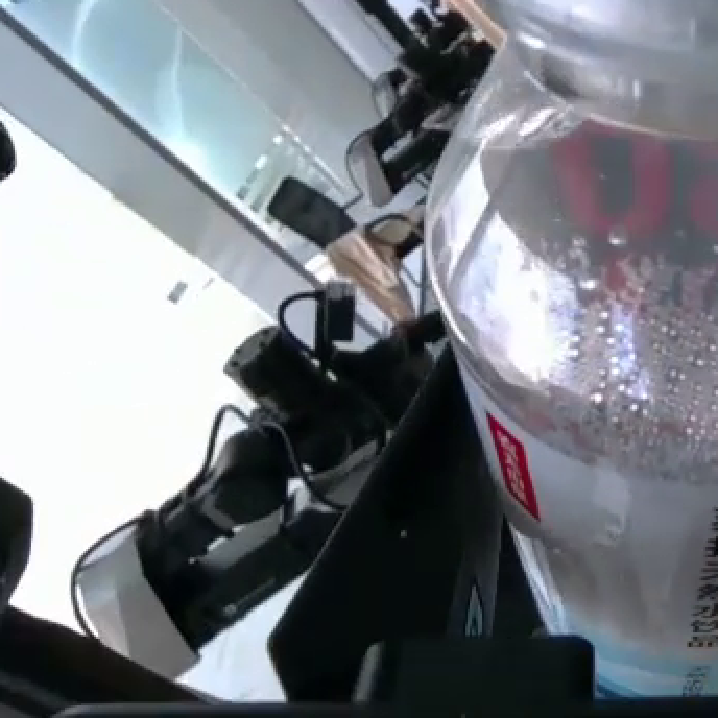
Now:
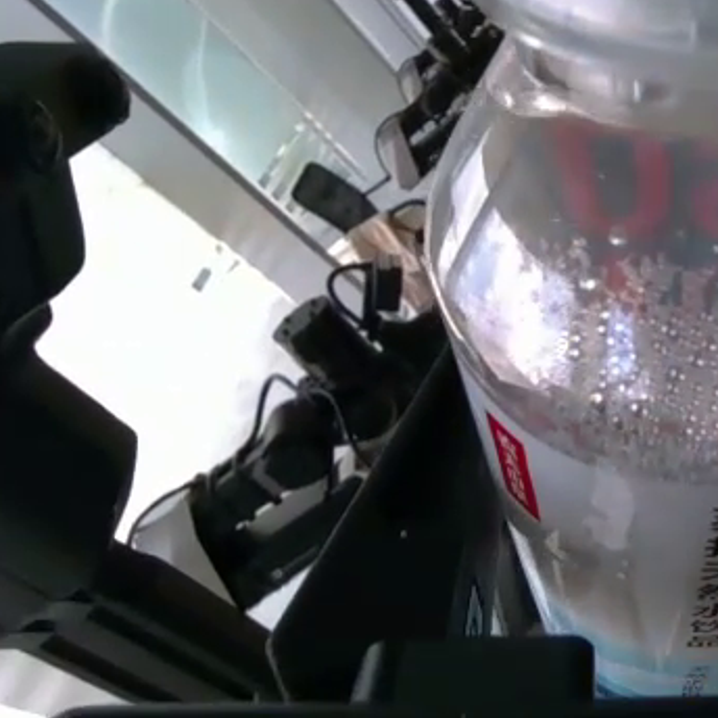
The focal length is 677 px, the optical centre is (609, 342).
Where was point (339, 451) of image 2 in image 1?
[293, 484]
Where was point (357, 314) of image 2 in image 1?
[309, 344]
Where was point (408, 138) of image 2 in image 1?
[379, 156]
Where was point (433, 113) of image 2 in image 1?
[404, 130]
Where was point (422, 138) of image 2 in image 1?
[395, 155]
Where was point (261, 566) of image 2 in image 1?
[214, 602]
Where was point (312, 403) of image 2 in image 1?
[263, 436]
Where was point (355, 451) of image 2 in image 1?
[308, 485]
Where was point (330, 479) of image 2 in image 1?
[286, 511]
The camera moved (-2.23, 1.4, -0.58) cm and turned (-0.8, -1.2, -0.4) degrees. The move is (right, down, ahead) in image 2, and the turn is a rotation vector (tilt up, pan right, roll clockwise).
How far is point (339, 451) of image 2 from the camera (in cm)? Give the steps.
Same point in image 1: (293, 484)
Lens distortion: small
Without the rotation = (293, 484) rotated by (0.8, 1.2, 0.4) degrees = (310, 471)
Disparity in x = 310 - 339 = -29 px
Pixels from centre = 310 - 609 = -299 px
Depth = (focal length × move right - pixels from centre × move ahead) / disparity = (677 × (-2.23) - (-299) × (-0.58)) / (-29) = (-1509.71 - 173.42) / (-29) = -1683.13 / (-29) = 58.0 cm
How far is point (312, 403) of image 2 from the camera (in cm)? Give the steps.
Same point in image 1: (263, 436)
Lens distortion: small
Without the rotation = (263, 436) rotated by (0.8, 1.2, 0.4) degrees = (281, 423)
Disparity in x = 281 - 312 = -31 px
Pixels from centre = 281 - 609 = -328 px
Depth = (focal length × move right - pixels from centre × move ahead) / disparity = (677 × (-2.23) - (-328) × (-0.58)) / (-31) = (-1509.71 - 190.24) / (-31) = -1699.95 / (-31) = 54.8 cm
